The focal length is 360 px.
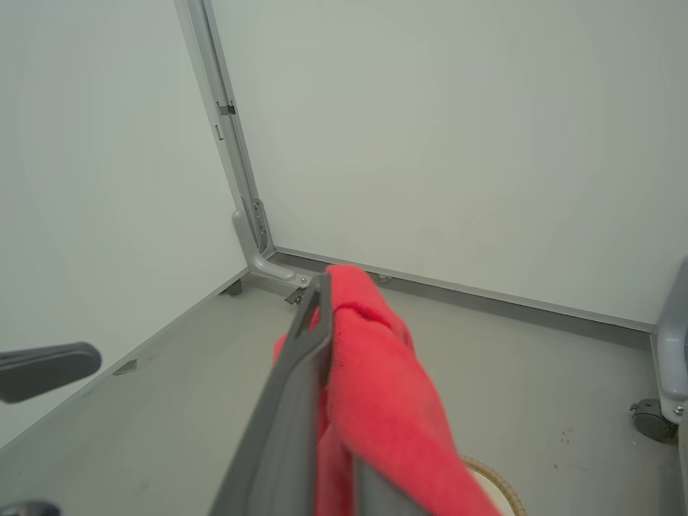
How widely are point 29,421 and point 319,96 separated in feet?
2.966

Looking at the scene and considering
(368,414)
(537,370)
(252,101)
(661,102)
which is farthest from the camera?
(252,101)

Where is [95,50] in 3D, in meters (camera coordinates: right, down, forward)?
(-0.445, -0.374, 0.590)

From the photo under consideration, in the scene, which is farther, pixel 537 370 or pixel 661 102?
pixel 537 370

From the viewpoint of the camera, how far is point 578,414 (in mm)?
616

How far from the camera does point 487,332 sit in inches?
31.67

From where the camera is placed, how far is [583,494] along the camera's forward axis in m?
0.513

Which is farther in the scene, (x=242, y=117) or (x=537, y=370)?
(x=242, y=117)

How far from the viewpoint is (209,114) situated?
2.645 ft

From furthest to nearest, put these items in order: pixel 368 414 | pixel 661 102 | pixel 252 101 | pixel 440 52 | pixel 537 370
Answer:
pixel 252 101 > pixel 537 370 > pixel 440 52 > pixel 661 102 > pixel 368 414

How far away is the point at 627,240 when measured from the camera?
62.3 centimetres

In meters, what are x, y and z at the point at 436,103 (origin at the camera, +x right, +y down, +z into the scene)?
(0.171, -0.287, 0.666)

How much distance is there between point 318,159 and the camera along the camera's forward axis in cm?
86.1

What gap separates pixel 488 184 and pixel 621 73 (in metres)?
0.250

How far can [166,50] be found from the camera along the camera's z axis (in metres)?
0.695

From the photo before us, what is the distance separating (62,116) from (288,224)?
583mm

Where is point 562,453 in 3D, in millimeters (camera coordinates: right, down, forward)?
(341, 307, 564)

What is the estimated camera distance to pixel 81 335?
26.06 inches

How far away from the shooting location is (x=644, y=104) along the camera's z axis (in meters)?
0.524

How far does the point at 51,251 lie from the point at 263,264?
489mm

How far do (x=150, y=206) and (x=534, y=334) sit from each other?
87.1cm

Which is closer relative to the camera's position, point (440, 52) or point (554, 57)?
point (554, 57)

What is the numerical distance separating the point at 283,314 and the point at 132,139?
0.540 metres
